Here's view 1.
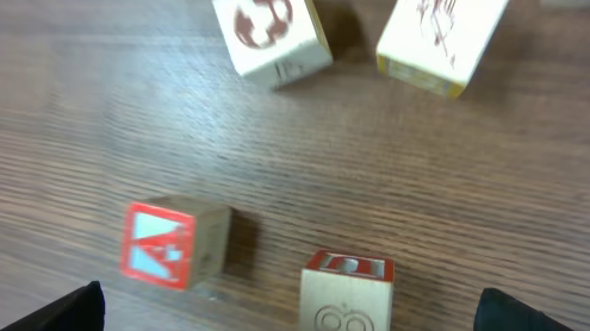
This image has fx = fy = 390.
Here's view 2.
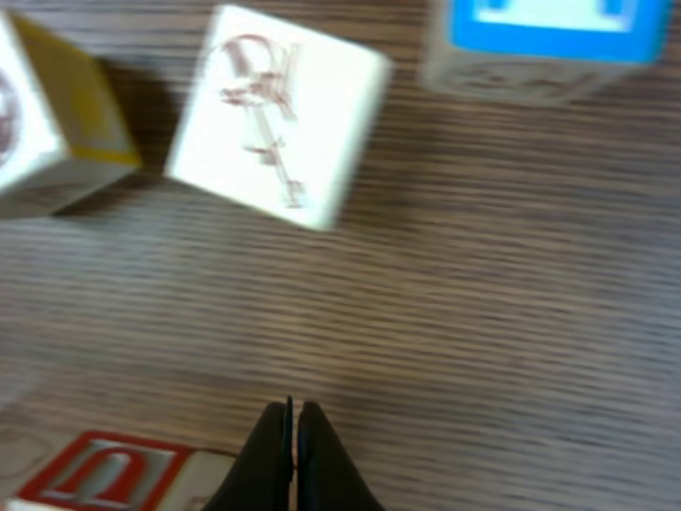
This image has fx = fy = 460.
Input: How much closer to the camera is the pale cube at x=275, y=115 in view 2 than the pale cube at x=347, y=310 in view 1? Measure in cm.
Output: 4.9
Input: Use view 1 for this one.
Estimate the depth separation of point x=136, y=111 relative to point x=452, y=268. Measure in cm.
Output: 3.7
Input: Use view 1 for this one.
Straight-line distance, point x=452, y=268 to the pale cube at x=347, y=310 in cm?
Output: 4.6
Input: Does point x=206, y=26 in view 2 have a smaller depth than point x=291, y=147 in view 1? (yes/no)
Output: Yes.
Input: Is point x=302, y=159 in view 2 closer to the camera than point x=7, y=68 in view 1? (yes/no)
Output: Yes.
